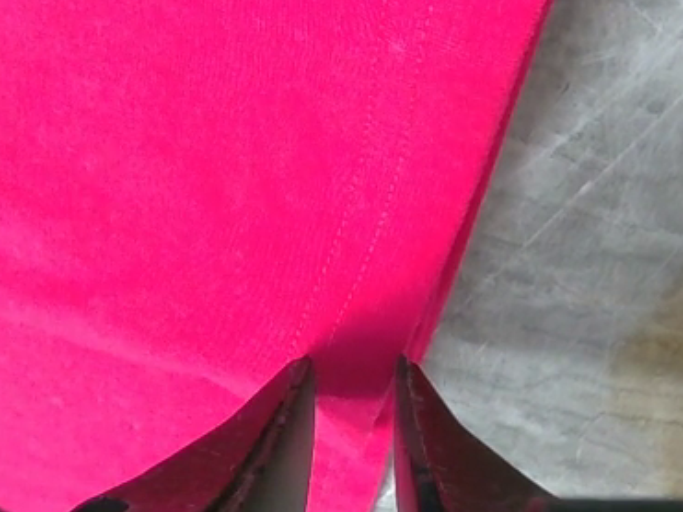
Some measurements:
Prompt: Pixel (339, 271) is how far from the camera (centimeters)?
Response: It's about 15.3 cm away.

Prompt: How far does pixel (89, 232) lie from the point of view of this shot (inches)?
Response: Around 6.5 in.

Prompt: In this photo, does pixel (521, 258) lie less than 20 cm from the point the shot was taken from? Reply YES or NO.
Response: YES

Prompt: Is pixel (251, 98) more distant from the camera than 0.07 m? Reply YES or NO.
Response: YES

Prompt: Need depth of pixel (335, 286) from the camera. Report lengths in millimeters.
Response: Looks like 155 mm.

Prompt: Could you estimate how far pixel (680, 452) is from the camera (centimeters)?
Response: Estimated at 16.2 cm.

